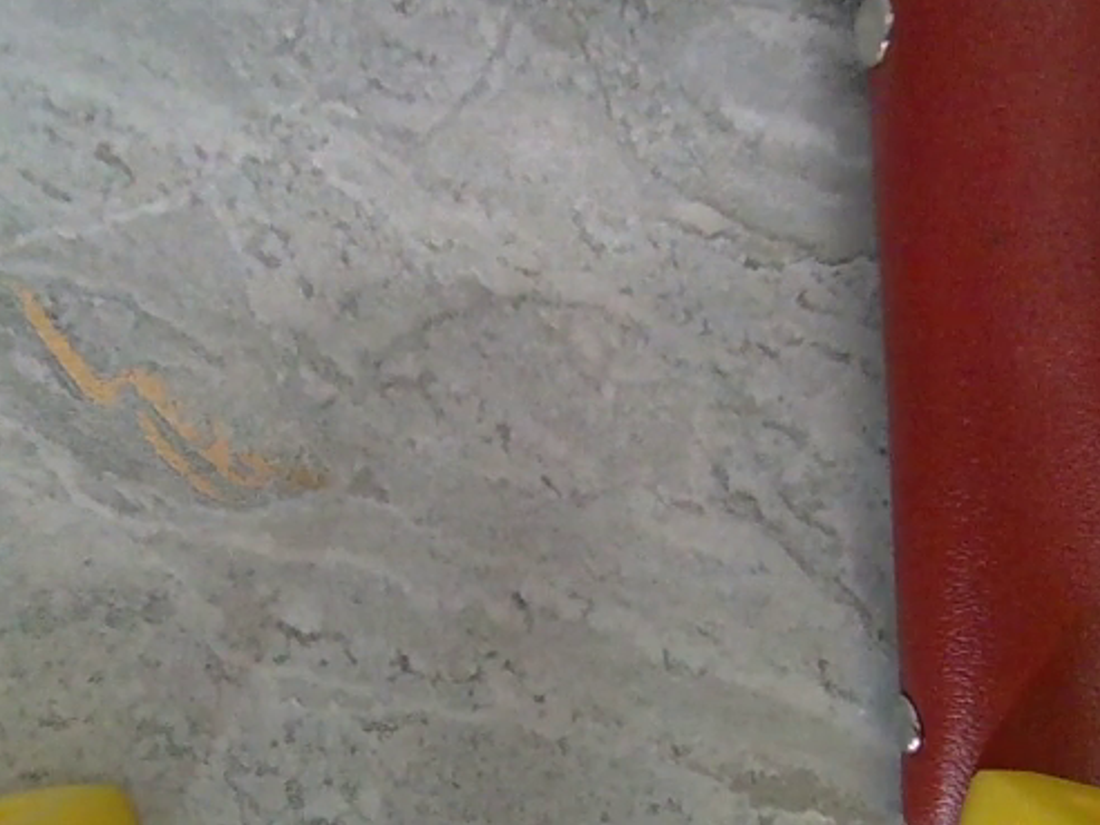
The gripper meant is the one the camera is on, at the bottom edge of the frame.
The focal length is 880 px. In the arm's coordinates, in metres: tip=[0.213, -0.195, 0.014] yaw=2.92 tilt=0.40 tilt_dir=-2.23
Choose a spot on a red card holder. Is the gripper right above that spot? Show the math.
Red card holder: pixel (1047, 88)
Going straight down, the gripper lands at: (529, 801)
Offset right in the image: about 0.048 m
Offset up in the image: about 0.074 m
Image right, in the arm's axes = (cos(yaw), sin(yaw)) = (cos(2.92), sin(2.92)) = (-0.976, 0.220)
Image up, in the arm's axes = (-sin(yaw), cos(yaw)) = (-0.220, -0.976)
Move = offset right * image right + offset up * image up = 0.048 * (-0.976, 0.220) + 0.074 * (-0.220, -0.976) = (-0.063, -0.062) m
Target = tip + move = (0.213, -0.195) + (-0.063, -0.062) = (0.150, -0.257) m
Distance to move = sqrt((-0.063)^2 + (-0.062)^2) = 0.088 m
Lined up (within 0.02 m)? 0.088 >= 0.02, so no
